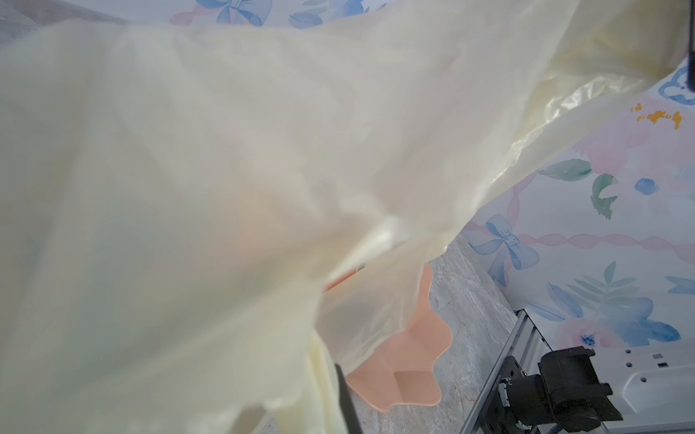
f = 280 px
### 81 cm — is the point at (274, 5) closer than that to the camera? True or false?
True.

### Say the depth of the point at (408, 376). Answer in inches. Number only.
14.4

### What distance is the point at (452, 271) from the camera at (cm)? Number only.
62.5

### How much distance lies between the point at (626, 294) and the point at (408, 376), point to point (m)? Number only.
0.571

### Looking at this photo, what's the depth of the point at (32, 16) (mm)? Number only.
306

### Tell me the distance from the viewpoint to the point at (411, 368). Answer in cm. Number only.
37.5

